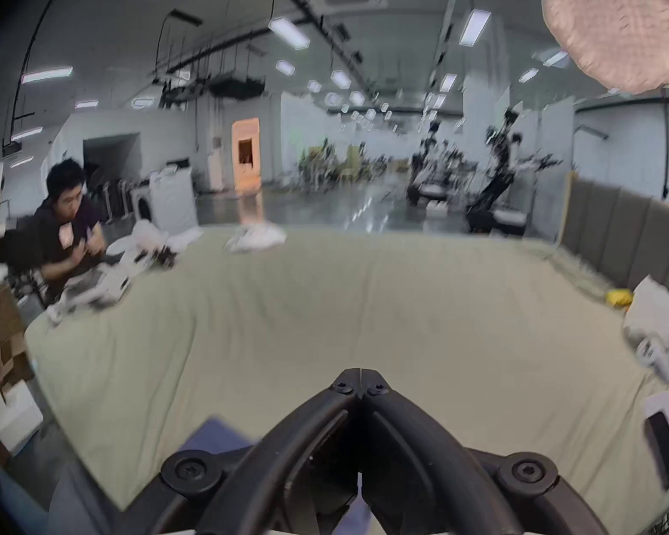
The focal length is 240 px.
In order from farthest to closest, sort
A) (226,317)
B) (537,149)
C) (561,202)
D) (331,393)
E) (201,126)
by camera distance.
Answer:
1. (201,126)
2. (537,149)
3. (561,202)
4. (226,317)
5. (331,393)

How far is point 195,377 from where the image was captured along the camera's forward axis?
343mm

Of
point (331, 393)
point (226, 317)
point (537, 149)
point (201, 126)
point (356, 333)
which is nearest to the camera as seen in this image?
point (331, 393)

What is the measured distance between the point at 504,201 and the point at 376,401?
4.73 metres

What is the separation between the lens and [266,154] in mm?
6638

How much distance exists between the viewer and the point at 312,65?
18.246 ft

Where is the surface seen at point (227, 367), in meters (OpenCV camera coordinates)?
(-0.185, 0.167, 0.370)

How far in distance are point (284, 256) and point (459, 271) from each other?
558 millimetres

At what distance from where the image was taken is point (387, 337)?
1.399 feet

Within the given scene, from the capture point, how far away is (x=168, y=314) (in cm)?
51.0

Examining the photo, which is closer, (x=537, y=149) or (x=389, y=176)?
(x=537, y=149)

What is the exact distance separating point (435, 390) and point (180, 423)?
14.79 inches

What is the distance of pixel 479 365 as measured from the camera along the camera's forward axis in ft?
1.10

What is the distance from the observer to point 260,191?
6057 millimetres

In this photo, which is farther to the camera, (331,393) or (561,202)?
(561,202)

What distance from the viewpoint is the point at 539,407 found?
0.23 metres

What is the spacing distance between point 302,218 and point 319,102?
487.2 cm

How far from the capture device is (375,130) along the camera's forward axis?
6136 millimetres

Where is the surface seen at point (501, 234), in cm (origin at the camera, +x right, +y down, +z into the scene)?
(175.1, -35.4, 215.4)

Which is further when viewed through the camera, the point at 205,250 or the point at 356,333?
the point at 205,250

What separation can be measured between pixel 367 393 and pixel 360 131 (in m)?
7.30

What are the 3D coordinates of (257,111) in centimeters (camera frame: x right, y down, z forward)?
(-244.1, -460.3, 615.1)

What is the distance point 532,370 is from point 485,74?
6.55 metres
